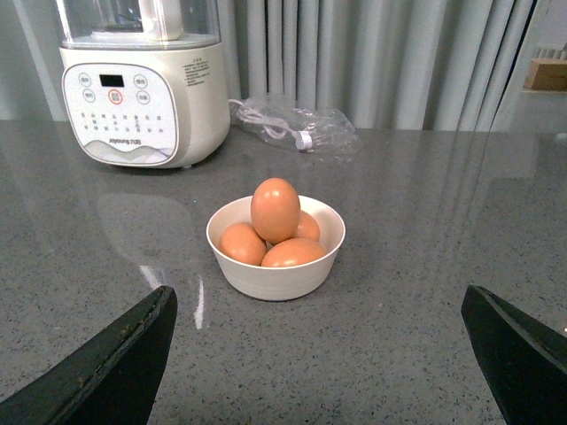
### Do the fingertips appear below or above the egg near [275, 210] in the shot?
The fingertips appear below the egg near [275, 210] in the shot.

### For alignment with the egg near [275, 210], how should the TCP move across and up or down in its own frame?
Shift 2 cm left and 7 cm down.

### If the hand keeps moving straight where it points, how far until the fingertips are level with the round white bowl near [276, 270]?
Looks like 13 cm.

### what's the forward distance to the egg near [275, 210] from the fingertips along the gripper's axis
I'd say 17 cm.

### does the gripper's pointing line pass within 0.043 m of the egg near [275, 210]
No.

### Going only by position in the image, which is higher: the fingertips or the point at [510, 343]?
The fingertips are higher in the image.

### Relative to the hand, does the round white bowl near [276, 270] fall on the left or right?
Pretty sure it's left.

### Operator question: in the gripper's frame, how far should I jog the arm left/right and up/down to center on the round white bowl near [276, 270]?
You'd move 1 cm left and 9 cm down.

